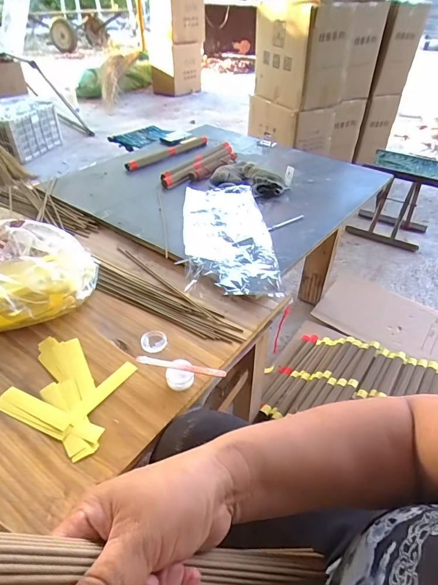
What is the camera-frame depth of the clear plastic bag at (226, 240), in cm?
77.8
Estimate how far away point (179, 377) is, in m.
0.487
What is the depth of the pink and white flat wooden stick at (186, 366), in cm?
49.6
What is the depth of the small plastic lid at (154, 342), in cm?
56.3
